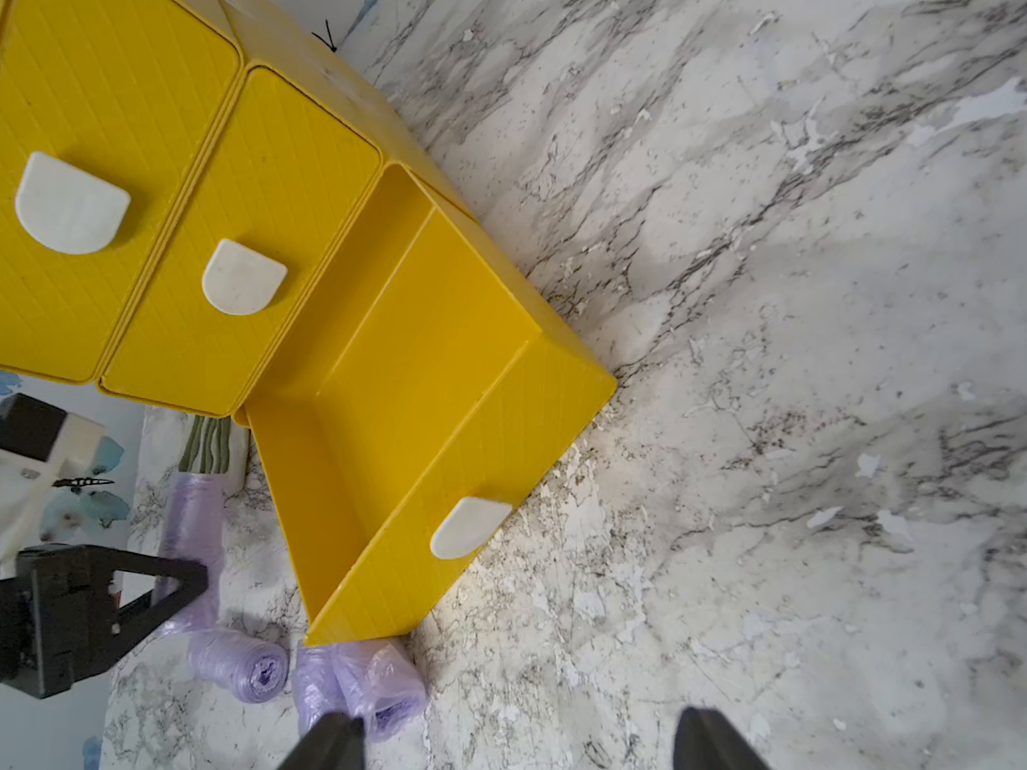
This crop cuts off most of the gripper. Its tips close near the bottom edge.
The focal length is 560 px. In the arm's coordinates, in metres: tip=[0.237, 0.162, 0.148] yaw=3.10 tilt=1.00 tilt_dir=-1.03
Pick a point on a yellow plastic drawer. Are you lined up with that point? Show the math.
Yellow plastic drawer: at (105, 73)
Where the gripper would land if lowered vertically: (768, 687)
Gap right in the picture ≈ -0.160 m
Gap up in the picture ≈ 0.206 m
Picture right, in the arm's axes = (cos(yaw), sin(yaw)) = (cos(3.10), sin(3.10)) = (-0.999, 0.042)
Picture up, in the arm's axes = (-sin(yaw), cos(yaw)) = (-0.042, -0.999)
Move = gap right × picture right + gap up × picture up = -0.160 × (-0.999, 0.042) + 0.206 × (-0.042, -0.999) = (0.151, -0.213) m
Goal = tip + move = (0.237, 0.162) + (0.151, -0.213) = (0.388, -0.051) m
Length of the move = √(0.151² + (-0.213)²) = 0.261 m
Lined up (within 0.02 m)? 0.261 ≥ 0.02, so no
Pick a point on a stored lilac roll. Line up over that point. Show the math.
Stored lilac roll: at (234, 659)
Where the gripper would land if lowered vertically: (768, 687)
Gap right in the picture ≈ -0.334 m
Gap up in the picture ≈ -0.005 m (measured parallel to the ground, though from here the point appears above the landing spot)
Picture right, in the arm's axes = (cos(yaw), sin(yaw)) = (cos(3.10), sin(3.10)) = (-0.999, 0.042)
Picture up, in the arm's axes = (-sin(yaw), cos(yaw)) = (-0.042, -0.999)
Move = gap right × picture right + gap up × picture up = -0.334 × (-0.999, 0.042) + (-0.005) × (-0.042, -0.999) = (0.334, -0.009) m
Goal = tip + move = (0.237, 0.162) + (0.334, -0.009) = (0.571, 0.153) m
Length of the move = √(0.334² + (-0.009)²) = 0.334 m
Already lined up (within 0.02 m)? 0.334 ≥ 0.02, so no
